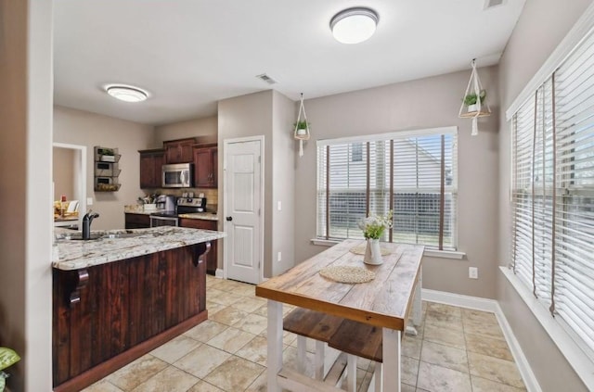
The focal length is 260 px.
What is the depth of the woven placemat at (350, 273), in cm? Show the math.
Edges: (319, 274), (374, 274)
Real size ≈ 35.7 cm
Apparent size = 374 - 319 = 55 px
Distance = focal length · real size / apparent size = 260 · 35.7 / 55 = 168.8 cm
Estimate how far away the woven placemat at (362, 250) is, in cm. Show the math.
Edges: (349, 249), (391, 251)
Real size ≈ 37.5 cm
Apparent size = √((391 - 349)² + (251 - 249)²) = 42 px
Distance = focal length · real size / apparent size = 260 · 37.5 / 42 = 232.1 cm
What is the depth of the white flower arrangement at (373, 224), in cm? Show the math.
Edges: (357, 224), (392, 224)
Real size ≈ 26.6 cm
Apparent size = 392 - 357 = 35 px
Distance = focal length · real size / apparent size = 260 · 26.6 / 35 = 197.6 cm
